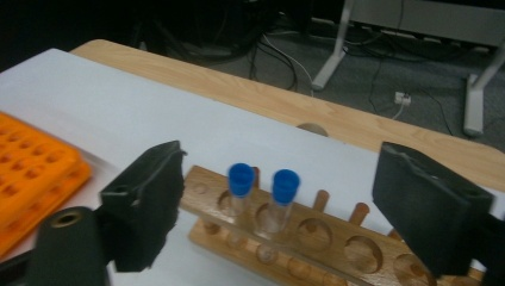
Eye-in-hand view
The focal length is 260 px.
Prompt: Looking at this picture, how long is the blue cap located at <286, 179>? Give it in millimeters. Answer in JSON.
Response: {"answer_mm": 20}

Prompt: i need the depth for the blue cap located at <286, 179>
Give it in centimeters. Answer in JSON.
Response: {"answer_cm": 15.2}

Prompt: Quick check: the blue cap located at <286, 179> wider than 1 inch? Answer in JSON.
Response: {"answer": false}

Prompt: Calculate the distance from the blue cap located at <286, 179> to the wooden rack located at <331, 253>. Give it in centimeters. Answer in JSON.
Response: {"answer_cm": 5.6}

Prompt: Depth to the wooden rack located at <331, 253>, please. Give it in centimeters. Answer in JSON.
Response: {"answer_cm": 16.1}

